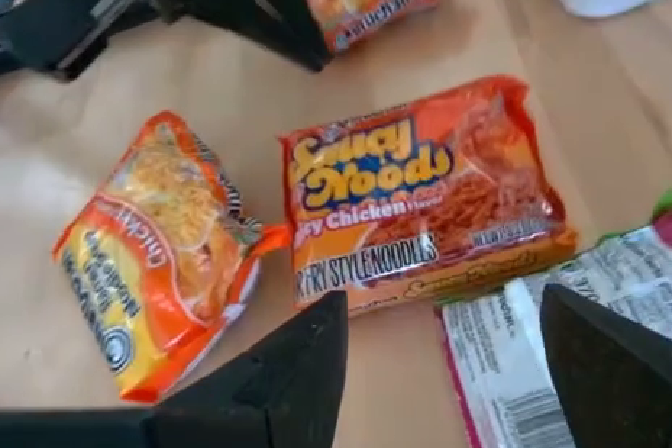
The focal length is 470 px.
Query: please estimate depth for the orange-red packet at x=423, y=187
Answer in centimetres. Number only.
Result: 21.7
Query: If I'm looking through this camera, how far away is the orange packet at x=161, y=267? Answer in centimetres. Number only.
Result: 23.5
